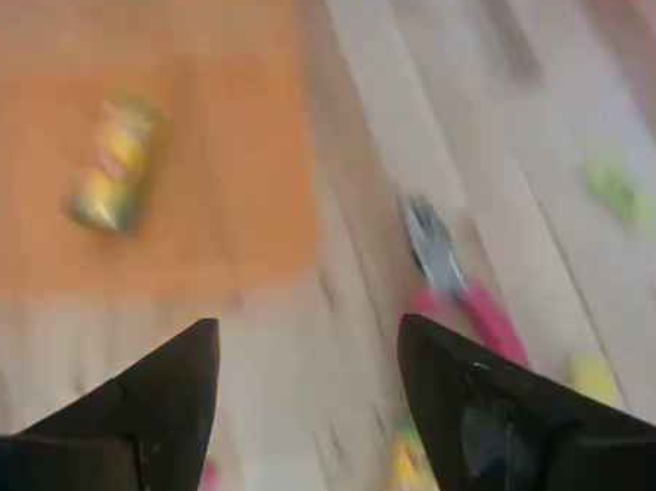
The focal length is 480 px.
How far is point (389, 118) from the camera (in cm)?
32.4
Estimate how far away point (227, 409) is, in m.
0.272
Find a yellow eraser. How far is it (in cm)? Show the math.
Pixel: (590, 372)
Edge pixels: (571, 381), (613, 381)
Size in the image = 613 − 571 = 42 px
Actual size ≈ 2.5 cm
Depth = focal length × actual size ÷ size in the image = 480 × 2.5 ÷ 42 = 28.6 cm
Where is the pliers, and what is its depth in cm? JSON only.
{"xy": [447, 286], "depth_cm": 29.0}
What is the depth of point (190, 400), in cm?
7.8
